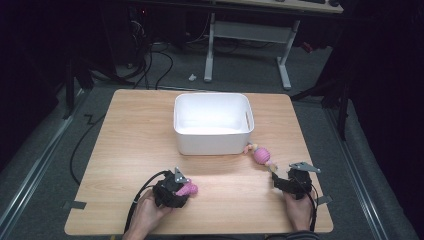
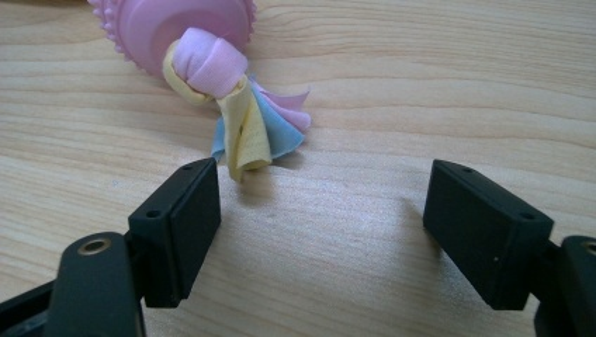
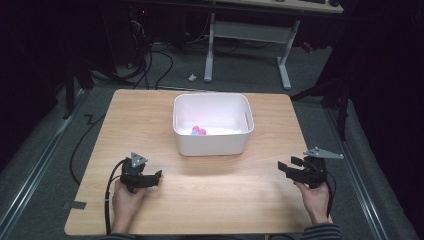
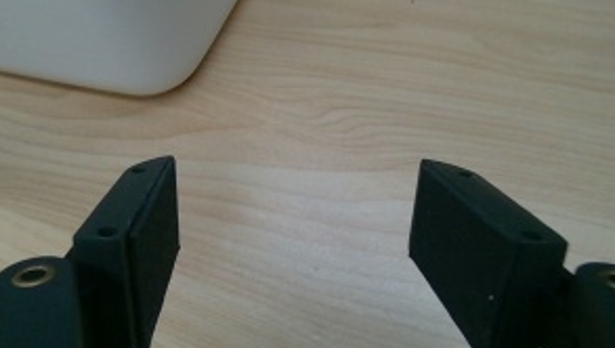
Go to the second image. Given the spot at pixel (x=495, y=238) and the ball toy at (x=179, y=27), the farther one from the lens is the ball toy at (x=179, y=27).
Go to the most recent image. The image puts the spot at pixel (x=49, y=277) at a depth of 6cm.
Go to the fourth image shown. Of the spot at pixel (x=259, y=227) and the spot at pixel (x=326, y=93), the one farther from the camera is the spot at pixel (x=326, y=93).
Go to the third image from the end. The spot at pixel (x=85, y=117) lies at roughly 12cm from the camera.
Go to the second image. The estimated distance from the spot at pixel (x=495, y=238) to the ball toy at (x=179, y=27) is 10cm.
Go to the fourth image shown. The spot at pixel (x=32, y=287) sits 6cm from the camera.
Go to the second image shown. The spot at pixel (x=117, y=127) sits 12cm from the camera.
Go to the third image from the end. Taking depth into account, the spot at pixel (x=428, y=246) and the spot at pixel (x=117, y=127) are 12cm apart.
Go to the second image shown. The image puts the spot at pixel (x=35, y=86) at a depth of 13cm.
